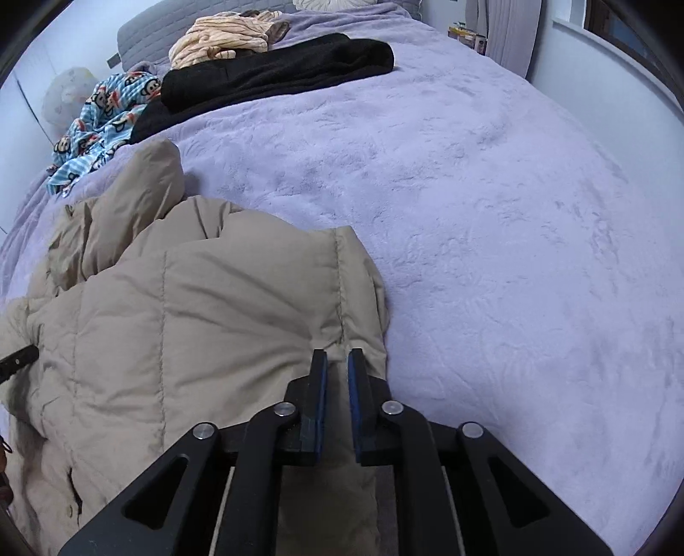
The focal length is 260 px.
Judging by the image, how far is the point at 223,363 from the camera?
106mm

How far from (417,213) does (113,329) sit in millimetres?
211

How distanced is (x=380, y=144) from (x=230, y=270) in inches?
7.37

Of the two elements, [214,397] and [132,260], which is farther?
[132,260]

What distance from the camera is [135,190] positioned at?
0.152 meters

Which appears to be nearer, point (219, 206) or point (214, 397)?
point (214, 397)

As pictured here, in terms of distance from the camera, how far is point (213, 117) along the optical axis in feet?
0.982

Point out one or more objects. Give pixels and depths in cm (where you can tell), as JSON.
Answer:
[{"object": "jacket", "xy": [192, 321], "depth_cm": 11.4}, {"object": "white wall", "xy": [599, 64]}, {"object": "purple bedspread", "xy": [491, 235], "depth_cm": 16.1}]

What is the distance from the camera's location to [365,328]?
122 mm

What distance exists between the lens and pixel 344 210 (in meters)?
0.186

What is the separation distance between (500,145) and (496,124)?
57 mm

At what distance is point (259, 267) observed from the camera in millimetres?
124

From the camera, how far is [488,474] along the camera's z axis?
0.047 metres

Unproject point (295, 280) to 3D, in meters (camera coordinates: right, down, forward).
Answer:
(-0.019, -0.006, 0.124)

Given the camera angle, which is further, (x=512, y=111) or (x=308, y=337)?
(x=512, y=111)

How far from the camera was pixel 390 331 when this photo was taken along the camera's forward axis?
141 mm

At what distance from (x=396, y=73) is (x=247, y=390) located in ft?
1.630

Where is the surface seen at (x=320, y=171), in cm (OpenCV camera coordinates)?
(-1.3, -10.6, 21.2)
